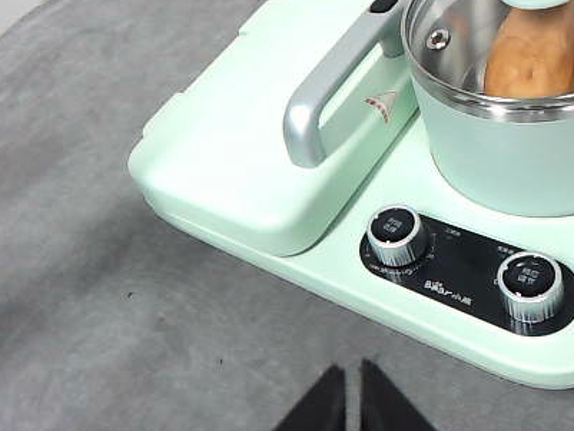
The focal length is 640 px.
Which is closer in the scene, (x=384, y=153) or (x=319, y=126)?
(x=319, y=126)

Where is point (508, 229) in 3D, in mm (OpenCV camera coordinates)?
(131, 8, 370)

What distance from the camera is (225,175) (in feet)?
1.425

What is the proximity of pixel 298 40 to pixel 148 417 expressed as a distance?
0.294 meters

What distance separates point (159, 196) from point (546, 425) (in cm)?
29.2

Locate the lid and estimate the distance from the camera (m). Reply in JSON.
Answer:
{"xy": [553, 10], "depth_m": 0.335}

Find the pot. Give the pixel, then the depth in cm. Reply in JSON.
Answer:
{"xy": [553, 148], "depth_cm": 32.1}

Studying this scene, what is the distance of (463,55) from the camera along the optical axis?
1.240 ft

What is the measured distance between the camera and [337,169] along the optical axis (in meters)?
0.408

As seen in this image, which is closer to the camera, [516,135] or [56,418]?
[516,135]

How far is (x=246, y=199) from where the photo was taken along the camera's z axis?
0.414 metres

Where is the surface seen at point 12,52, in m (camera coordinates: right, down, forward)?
(-0.334, -0.200, 0.837)

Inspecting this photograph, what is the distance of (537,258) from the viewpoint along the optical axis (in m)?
0.332

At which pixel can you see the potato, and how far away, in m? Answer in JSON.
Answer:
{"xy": [541, 46], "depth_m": 0.342}

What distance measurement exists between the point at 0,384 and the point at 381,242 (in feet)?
1.039

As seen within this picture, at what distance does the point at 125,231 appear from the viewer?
1.855 feet

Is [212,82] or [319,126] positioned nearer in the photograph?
[319,126]

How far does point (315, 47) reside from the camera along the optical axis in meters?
0.485

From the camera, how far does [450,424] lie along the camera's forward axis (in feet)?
1.202

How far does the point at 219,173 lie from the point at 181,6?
0.413 meters
